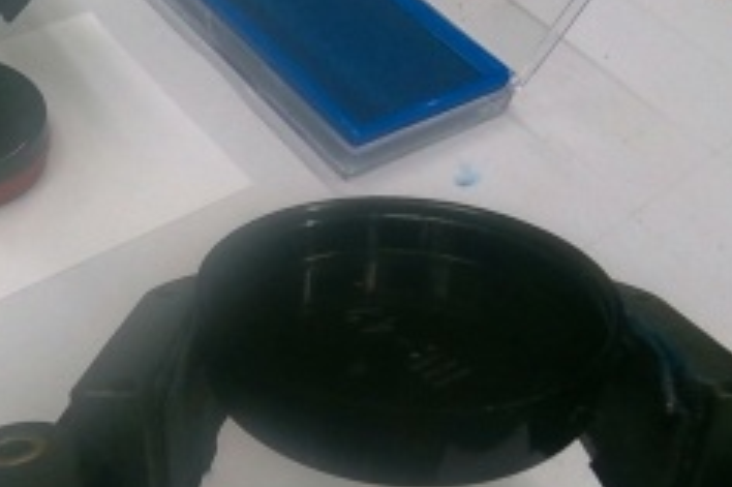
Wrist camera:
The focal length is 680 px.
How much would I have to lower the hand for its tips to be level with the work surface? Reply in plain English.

The drop is 6.6 centimeters.

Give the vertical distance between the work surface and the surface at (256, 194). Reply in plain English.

It's 0.0 centimeters up.

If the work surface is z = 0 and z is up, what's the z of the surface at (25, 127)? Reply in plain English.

Its height is 1.7 centimeters.

